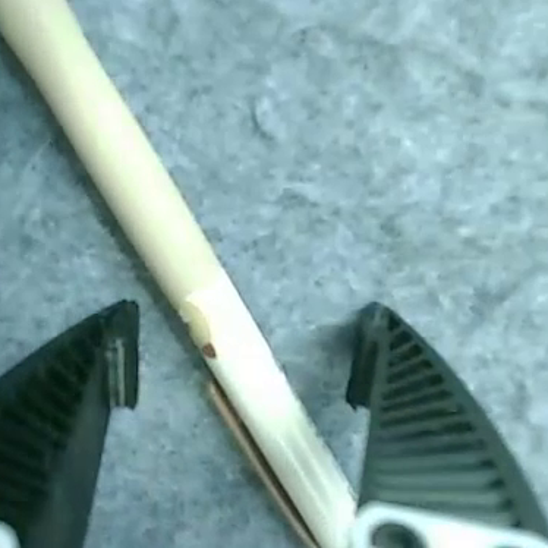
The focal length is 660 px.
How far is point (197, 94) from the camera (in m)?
0.111
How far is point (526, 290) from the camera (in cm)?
11.8
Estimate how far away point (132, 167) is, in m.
0.108
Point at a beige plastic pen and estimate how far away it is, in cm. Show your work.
Position in the image: (30, 9)
Edge pixels: (132, 243), (187, 209)
Size in pixels = √((187 - 132)² + (243 - 209)²) = 65 px
Real size ≈ 1.1 cm
Distance from the camera = focal length · real size / size in pixels = 660 · 1.1 / 65 = 11.2 cm
